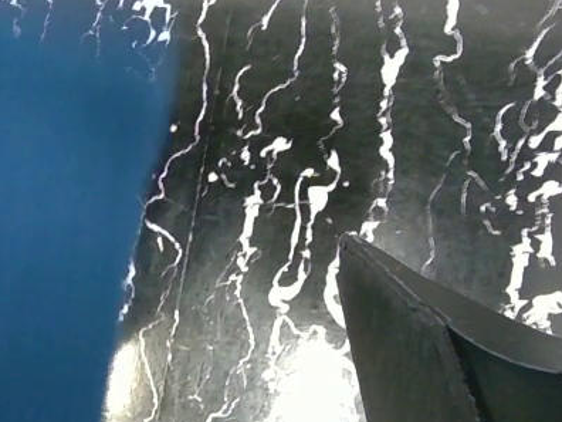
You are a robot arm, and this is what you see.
Say how far the surface at (476,172) is from the surface at (456,49). Roughly is fine.
Answer:
About 9 cm
Give me the depth of the surface at (171,215). Roughly is fine.
Answer:
About 42 cm
What's the z-distance of the surface at (329,215) from the camera? Roughly is fine.
Answer:
About 41 cm
Compare the surface at (429,334) with the surface at (505,208): which one is closer to the camera?
Answer:
The surface at (429,334)
Please tell me the depth of the surface at (307,216) as seen from the camera. Roughly is fine.
Answer:
About 42 cm
How far off is the surface at (476,172) from whoever took this picture? Roughly is fine.
Answer:
About 41 cm
What is the direct line distance between the surface at (505,208) and the surface at (429,334)? Roughly is fine.
Answer:
About 34 cm
does the surface at (456,49) sit further than 30 cm away from the lens
Answer yes or no.
Answer:
Yes
